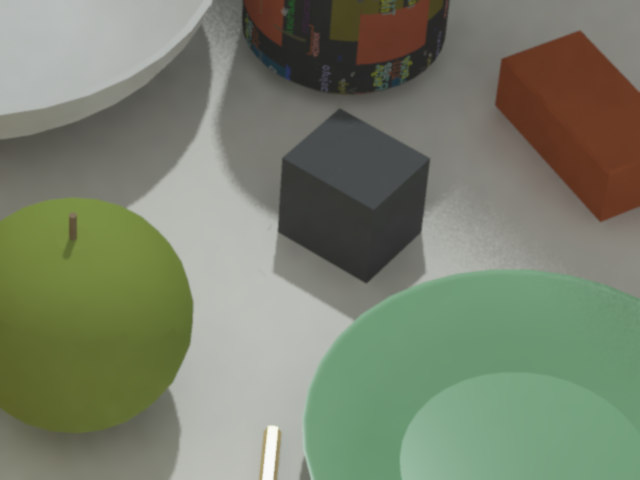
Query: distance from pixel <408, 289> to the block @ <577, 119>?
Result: 10.4 cm
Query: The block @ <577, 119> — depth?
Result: 95.2 cm
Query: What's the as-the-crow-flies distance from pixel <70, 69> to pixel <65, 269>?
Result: 17.8 cm
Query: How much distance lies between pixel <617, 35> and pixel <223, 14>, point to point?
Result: 15.3 cm
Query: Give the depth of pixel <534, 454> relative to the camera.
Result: 86.9 cm
